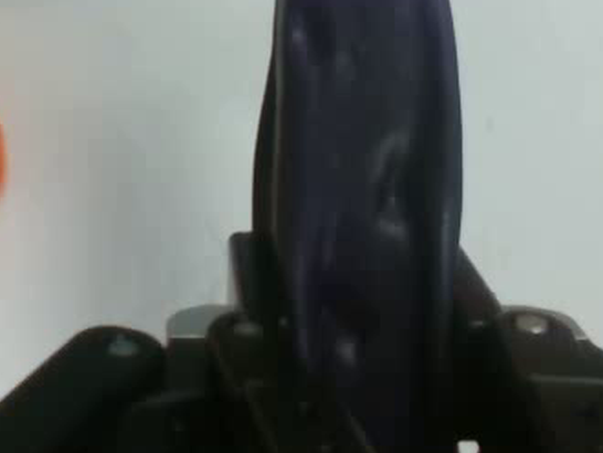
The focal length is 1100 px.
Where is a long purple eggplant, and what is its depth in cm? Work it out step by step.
Location: (357, 181)
Edges: (273, 55), (456, 61)
Size in the image = sqrt((456 - 273)**2 + (61 - 55)**2) = 183 px
True size ~ 2.5 cm
Distance = focal length * true size / size in the image = 1100 * 2.5 / 183 = 15.0 cm
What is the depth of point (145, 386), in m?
0.129
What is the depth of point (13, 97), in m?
0.332
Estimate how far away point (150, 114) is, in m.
0.330
